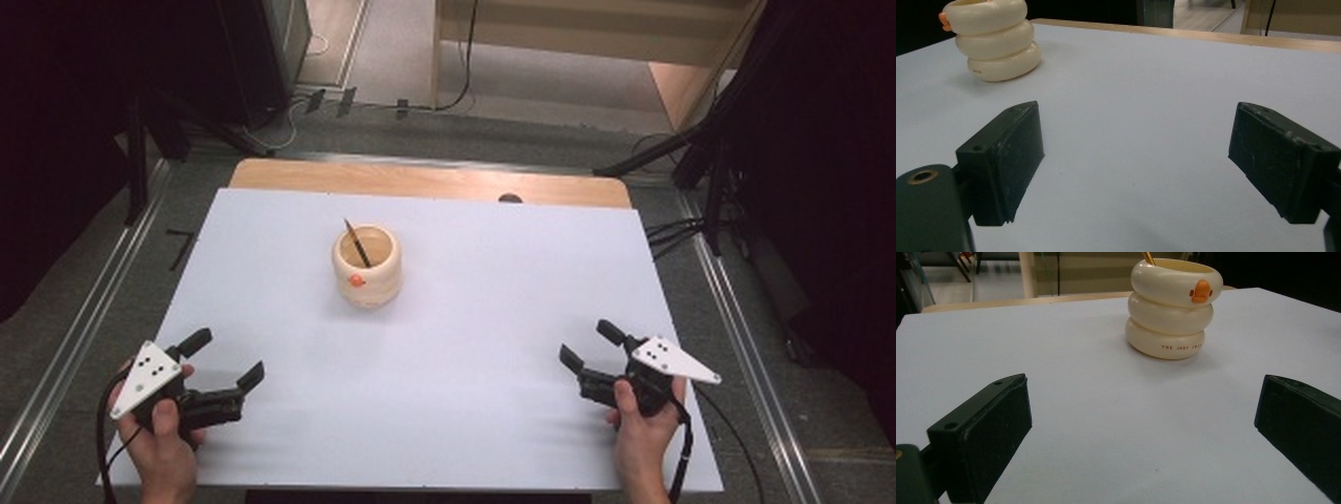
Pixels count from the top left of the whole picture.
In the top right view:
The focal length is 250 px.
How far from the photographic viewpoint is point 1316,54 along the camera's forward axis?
0.291 metres

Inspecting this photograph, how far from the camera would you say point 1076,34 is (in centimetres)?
47.7

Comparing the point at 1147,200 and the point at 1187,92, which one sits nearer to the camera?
the point at 1147,200

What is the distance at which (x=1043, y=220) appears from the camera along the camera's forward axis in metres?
0.164

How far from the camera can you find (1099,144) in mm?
215

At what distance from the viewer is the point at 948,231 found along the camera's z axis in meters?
0.050

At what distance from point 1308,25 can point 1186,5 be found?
2.294 meters

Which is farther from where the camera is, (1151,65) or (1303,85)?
(1151,65)

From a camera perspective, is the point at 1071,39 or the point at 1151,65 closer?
the point at 1151,65

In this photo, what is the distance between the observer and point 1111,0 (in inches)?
55.93

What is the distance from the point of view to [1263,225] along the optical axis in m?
0.139

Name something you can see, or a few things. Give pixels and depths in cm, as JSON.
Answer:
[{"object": "holder", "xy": [993, 35], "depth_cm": 30.7}]

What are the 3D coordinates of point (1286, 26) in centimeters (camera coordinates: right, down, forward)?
(84.9, -50.2, 121.0)

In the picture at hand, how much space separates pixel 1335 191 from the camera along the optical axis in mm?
67

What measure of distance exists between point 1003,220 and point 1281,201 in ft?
0.288

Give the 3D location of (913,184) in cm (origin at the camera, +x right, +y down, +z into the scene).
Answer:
(-5.2, 1.5, 6.3)

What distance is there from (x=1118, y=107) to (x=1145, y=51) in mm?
151

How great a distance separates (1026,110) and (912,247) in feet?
0.178
